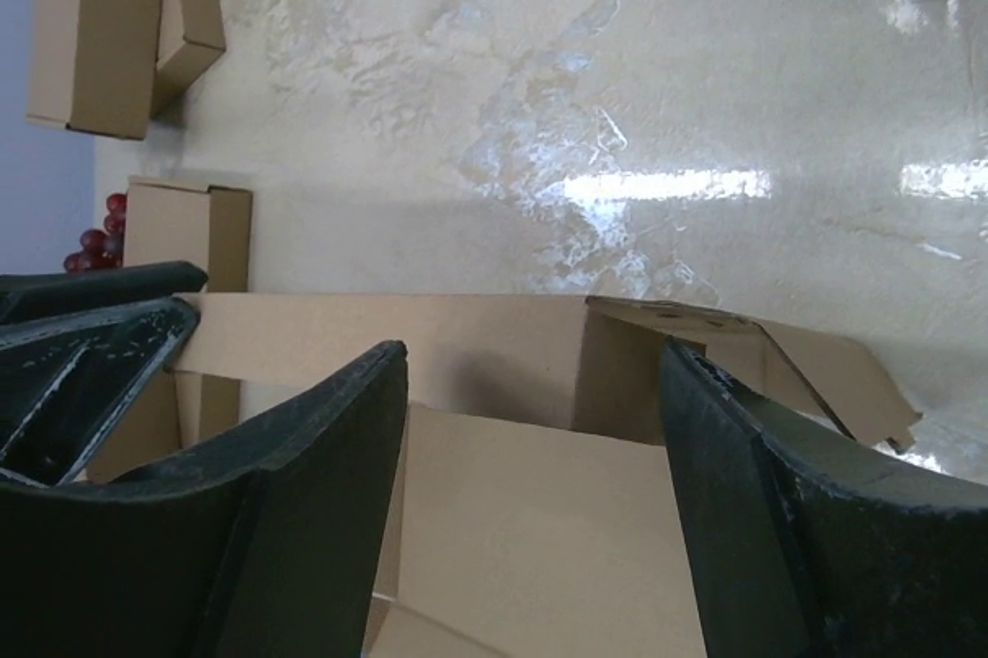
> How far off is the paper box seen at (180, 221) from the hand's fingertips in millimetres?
398 millimeters.
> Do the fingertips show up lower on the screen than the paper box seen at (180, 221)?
Yes.
